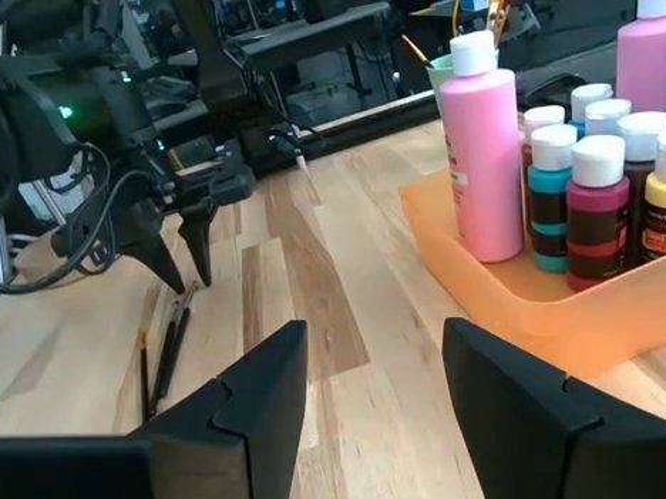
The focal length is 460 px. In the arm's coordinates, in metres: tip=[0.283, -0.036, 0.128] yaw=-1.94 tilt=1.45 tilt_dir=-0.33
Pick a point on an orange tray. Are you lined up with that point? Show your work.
Orange tray: at (588, 329)
Where the gripper would land if lowered vertically: below the picture
Gap right in the picture ≈ 0.088 m
Gap up in the picture ≈ 0.095 m
Picture right, in the arm's axes = (cos(yaw), sin(yaw)) = (cos(-1.94), sin(-1.94)) = (-0.361, -0.933)
Picture up, in the arm's axes = (-sin(yaw), cos(yaw)) = (0.933, -0.361)
Move = gap right · picture right + gap up · picture up = 0.088 · (-0.361, -0.933) + 0.095 · (0.933, -0.361) = (0.057, -0.116) m
Goal = tip + move = (0.283, -0.036) + (0.057, -0.116) = (0.340, -0.152) m
Distance to move = √(0.057² + (-0.116)²) = 0.129 m
Lined up (within 0.02 m)? 0.129 ≥ 0.02, so no
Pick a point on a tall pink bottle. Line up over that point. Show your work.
Tall pink bottle: at (480, 90)
Where the gripper would land if lowered vertically: below the picture
Gap right in the picture ≈ 0.081 m
Gap up in the picture ≈ 0.220 m
Picture right, in the arm's axes = (cos(yaw), sin(yaw)) = (cos(-1.94), sin(-1.94)) = (-0.361, -0.933)
Picture up, in the arm's axes = (-sin(yaw), cos(yaw)) = (0.933, -0.361)
Move = gap right · picture right + gap up · picture up = 0.081 · (-0.361, -0.933) + 0.220 · (0.933, -0.361) = (0.176, -0.155) m
Goal = tip + move = (0.283, -0.036) + (0.176, -0.155) = (0.459, -0.191) m
Distance to move = √(0.176² + (-0.155)²) = 0.235 m
Lined up to begin with (within 0.02 m)? 0.235 ≥ 0.02, so no
